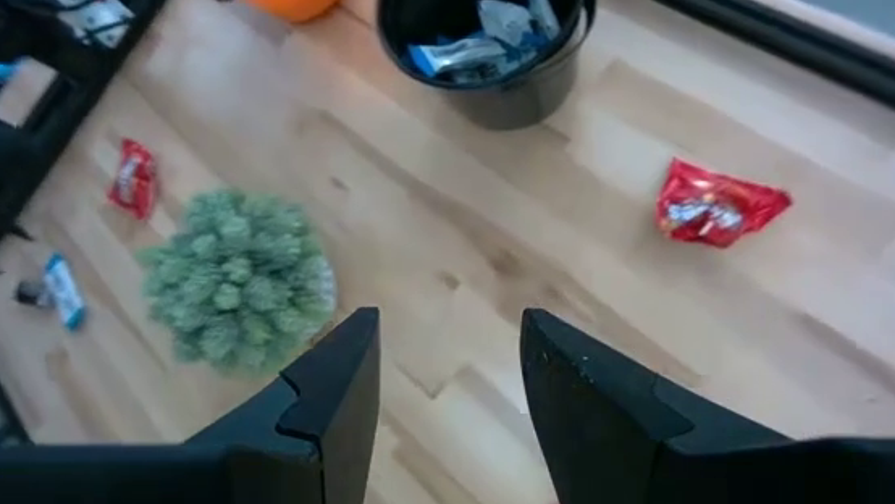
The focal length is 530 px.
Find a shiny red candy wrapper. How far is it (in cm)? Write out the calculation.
Position in the image: (716, 205)
Edge pixels: (711, 244), (731, 178)
Size in the image = sqrt((731 - 711)**2 + (244 - 178)**2) = 69 px
Real size ~ 4.9 cm
Distance = focal length * real size / size in the image = 530 * 4.9 / 69 = 37.6 cm
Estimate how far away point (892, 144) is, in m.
0.336
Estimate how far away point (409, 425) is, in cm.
42.7
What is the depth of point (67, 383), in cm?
58.4
